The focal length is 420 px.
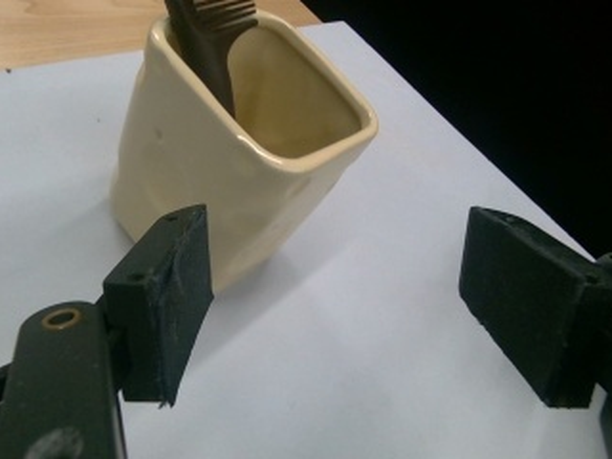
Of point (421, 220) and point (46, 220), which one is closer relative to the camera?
point (46, 220)

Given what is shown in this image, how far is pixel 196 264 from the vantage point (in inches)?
3.62

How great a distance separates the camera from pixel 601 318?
7.2cm

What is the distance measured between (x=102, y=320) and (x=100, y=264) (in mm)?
148

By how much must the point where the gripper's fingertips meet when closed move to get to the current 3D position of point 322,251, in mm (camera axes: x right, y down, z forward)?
(4, 8, 167)

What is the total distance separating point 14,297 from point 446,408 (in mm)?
242

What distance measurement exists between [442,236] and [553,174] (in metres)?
0.732

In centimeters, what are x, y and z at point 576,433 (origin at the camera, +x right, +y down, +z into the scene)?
(19.2, 14.5, 29.9)

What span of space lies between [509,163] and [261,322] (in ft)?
3.105

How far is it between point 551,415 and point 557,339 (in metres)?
0.281

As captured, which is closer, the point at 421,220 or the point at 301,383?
the point at 301,383

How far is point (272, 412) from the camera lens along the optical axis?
0.202 m

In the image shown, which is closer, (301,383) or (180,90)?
(180,90)

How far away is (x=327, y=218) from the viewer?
0.301m

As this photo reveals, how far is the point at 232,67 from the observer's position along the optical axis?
200 millimetres

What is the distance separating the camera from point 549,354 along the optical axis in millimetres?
77

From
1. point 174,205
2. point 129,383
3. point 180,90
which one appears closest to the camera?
point 129,383

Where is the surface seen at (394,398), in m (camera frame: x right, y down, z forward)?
(0.051, 0.098, 0.242)

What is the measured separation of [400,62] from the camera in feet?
3.693

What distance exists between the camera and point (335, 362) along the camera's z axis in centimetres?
23.5

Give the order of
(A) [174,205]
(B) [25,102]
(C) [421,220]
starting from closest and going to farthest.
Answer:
(A) [174,205]
(B) [25,102]
(C) [421,220]

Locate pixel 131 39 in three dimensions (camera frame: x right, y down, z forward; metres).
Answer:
(-0.146, -0.159, 0.338)

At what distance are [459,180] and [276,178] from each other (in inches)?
13.07

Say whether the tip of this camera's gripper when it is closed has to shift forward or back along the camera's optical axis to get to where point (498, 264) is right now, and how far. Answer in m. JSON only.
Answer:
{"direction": "back", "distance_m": 0.021}

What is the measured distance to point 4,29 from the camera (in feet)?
0.913

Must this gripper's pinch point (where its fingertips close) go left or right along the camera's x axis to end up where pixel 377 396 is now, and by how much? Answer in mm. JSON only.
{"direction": "right", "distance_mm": 34}

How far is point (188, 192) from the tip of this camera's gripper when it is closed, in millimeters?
76
